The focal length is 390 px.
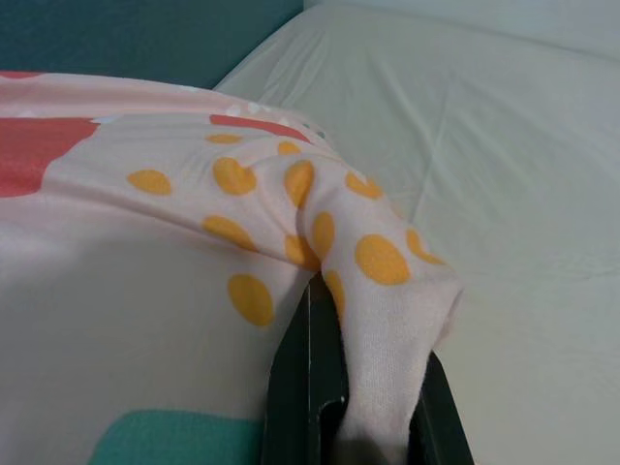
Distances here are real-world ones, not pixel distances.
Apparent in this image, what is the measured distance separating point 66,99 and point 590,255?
0.500 metres

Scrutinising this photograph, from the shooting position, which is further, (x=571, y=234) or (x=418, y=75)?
(x=418, y=75)

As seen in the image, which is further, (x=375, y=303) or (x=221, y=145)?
(x=221, y=145)

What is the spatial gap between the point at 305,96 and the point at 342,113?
0.072m

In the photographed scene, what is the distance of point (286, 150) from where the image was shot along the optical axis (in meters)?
0.137

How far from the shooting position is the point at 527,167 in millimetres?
525

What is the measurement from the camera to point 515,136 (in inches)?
22.35

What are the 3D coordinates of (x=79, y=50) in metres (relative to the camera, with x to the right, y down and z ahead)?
(-0.254, -0.200, 0.437)

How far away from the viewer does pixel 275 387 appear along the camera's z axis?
0.220 feet

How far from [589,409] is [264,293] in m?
0.370

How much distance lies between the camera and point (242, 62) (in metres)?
0.703

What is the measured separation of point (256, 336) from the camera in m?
0.092

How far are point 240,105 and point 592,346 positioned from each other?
38.5cm

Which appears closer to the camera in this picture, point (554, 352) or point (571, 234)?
point (554, 352)

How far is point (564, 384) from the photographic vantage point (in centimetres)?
34.8

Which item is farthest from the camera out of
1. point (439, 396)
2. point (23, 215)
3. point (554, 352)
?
point (554, 352)

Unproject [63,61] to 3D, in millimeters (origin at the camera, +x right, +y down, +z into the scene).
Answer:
(-265, -182, 425)

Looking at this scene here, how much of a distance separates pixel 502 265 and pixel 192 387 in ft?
1.365

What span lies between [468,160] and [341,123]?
18.6 cm

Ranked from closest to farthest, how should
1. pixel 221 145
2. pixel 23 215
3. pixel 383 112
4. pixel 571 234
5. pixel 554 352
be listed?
pixel 23 215, pixel 221 145, pixel 554 352, pixel 571 234, pixel 383 112

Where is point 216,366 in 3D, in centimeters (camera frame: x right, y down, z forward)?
(-2.0, 2.9, 8.4)

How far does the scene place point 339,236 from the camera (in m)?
0.092

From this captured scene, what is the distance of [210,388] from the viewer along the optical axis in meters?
0.080
